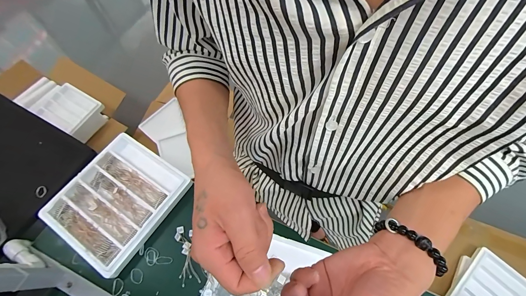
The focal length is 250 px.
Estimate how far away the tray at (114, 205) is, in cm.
61.6
